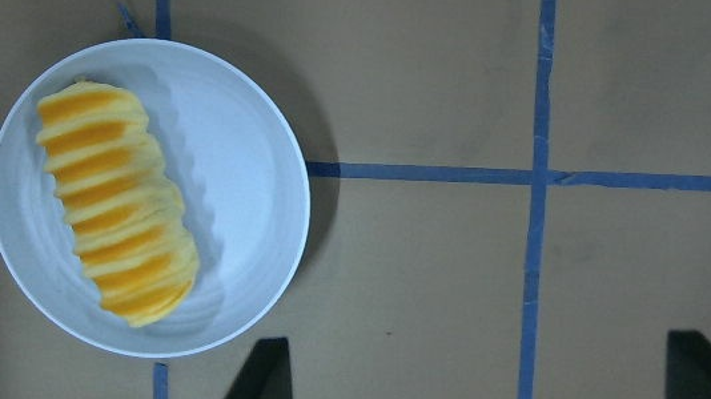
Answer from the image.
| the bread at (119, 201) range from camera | 36.5 centimeters |
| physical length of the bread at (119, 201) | 15.1 centimeters |
